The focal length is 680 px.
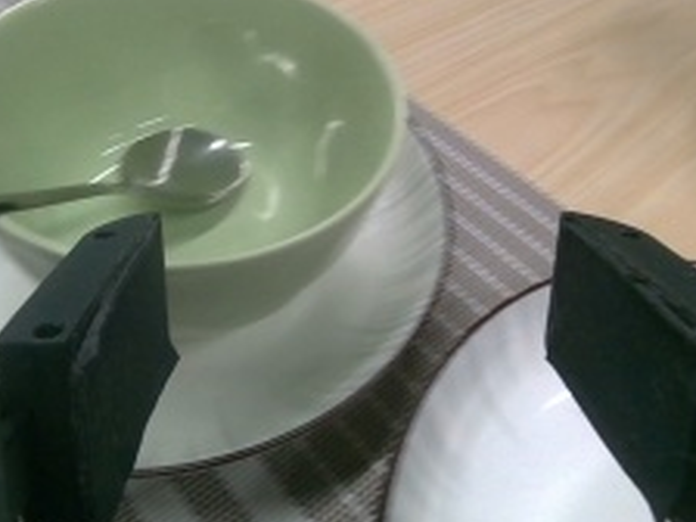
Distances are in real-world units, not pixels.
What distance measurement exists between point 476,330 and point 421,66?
0.177 m

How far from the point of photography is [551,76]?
1.060 ft

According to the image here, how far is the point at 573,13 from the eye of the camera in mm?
362

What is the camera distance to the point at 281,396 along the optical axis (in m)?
0.196

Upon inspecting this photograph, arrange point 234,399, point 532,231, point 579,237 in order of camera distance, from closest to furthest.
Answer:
point 579,237
point 234,399
point 532,231

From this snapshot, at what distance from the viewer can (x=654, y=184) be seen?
28.2 centimetres

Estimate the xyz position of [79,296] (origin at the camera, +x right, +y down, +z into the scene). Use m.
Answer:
(-0.030, 0.004, 0.074)

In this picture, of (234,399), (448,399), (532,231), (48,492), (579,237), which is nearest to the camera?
(48,492)

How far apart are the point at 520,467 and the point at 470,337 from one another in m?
0.038

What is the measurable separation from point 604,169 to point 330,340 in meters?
0.148

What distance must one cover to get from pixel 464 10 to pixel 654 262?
0.989ft

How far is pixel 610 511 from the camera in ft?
0.613

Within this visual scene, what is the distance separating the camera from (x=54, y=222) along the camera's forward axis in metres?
0.174

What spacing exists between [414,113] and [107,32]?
0.448 ft

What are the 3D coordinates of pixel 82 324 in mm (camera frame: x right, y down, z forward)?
(-28, 7, 70)

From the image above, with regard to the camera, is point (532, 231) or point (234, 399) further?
point (532, 231)

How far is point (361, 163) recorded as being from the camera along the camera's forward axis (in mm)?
195

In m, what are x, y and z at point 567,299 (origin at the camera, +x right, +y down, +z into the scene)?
(0.030, 0.005, 0.095)

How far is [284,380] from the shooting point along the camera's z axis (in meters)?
0.202

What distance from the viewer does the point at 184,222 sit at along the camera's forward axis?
0.714ft

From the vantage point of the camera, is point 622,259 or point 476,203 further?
point 476,203

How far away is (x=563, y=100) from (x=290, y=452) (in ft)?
0.683

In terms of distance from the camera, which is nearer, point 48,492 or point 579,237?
point 48,492
